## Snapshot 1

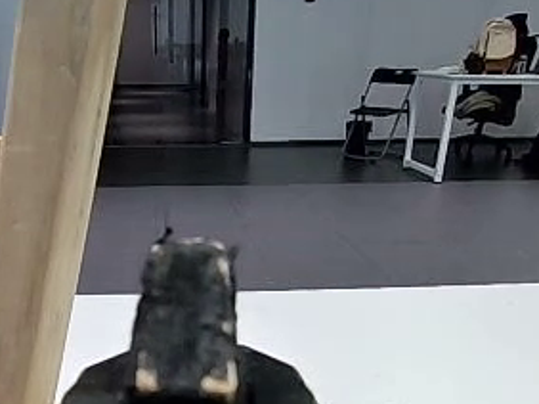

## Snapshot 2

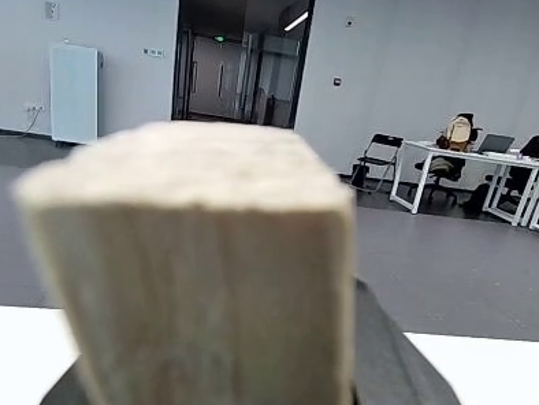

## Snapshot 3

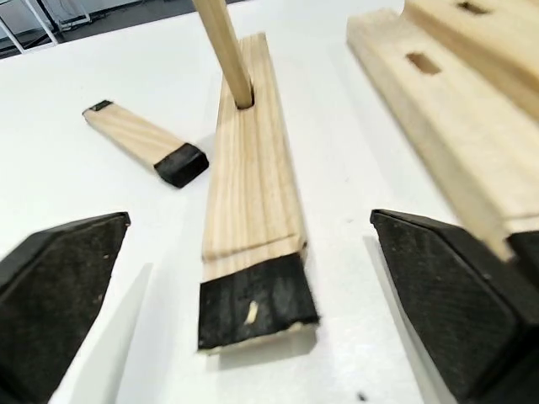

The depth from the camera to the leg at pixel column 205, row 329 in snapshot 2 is forty-seven millimetres.
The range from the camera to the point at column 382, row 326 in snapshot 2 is sixty-nine millimetres.
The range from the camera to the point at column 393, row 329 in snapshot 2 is sixty-eight millimetres.
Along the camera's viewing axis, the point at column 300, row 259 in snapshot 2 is forty-six millimetres out.
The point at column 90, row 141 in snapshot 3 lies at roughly two hundred five millimetres from the camera.
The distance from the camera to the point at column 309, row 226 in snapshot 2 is forty-six millimetres.
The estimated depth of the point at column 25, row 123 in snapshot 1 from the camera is one hundred thirty millimetres.
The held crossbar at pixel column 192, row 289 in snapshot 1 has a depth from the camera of seventy-five millimetres.
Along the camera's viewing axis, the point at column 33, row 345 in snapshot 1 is one hundred thirty-nine millimetres out.
